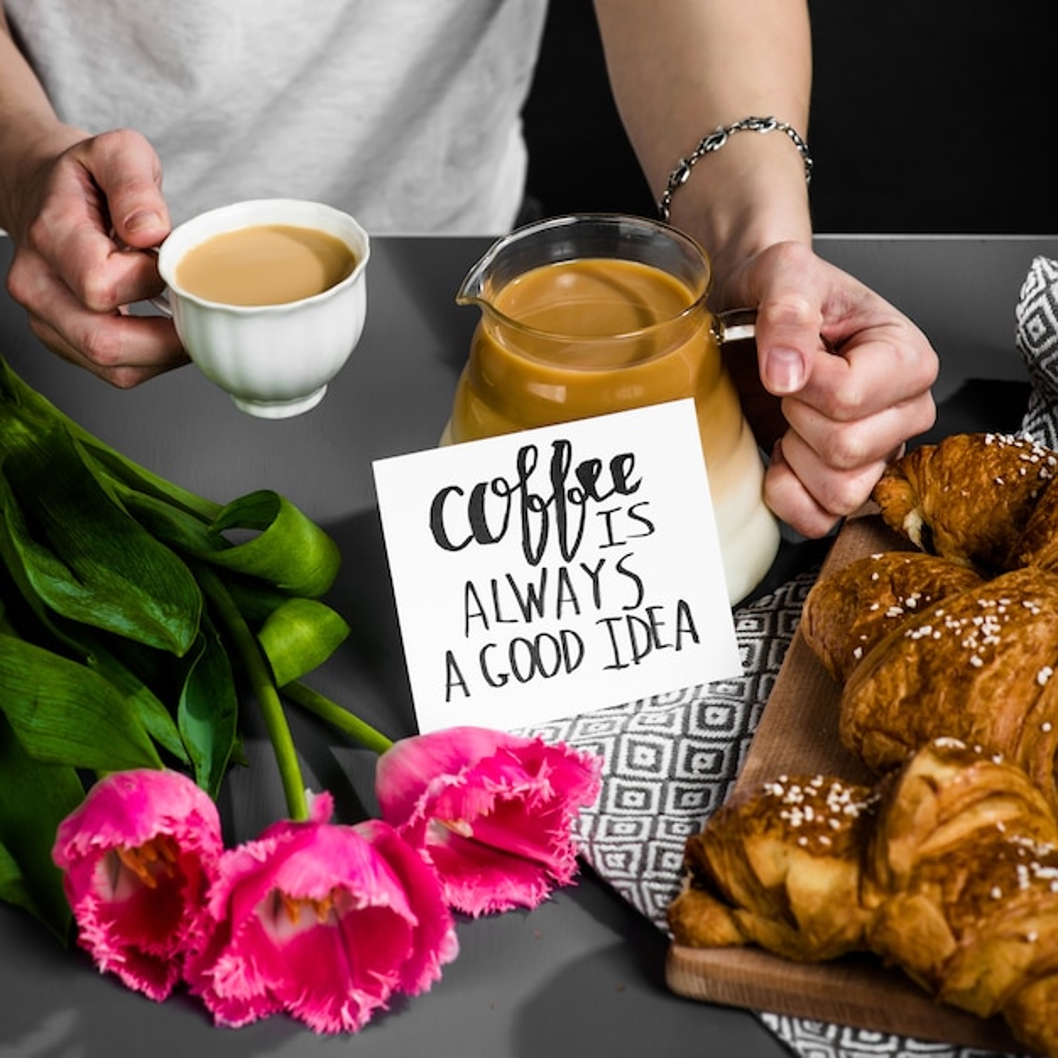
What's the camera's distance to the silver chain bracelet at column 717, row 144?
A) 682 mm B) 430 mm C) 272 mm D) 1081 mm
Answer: D
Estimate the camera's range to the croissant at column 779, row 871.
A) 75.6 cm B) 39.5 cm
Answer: A
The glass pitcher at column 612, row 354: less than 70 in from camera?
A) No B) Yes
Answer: B
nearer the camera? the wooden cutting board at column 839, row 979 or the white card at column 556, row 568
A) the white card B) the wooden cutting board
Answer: B
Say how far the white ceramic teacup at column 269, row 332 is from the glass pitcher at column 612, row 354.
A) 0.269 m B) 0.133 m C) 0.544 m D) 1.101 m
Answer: B
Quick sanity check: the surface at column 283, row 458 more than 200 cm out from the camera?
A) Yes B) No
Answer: B
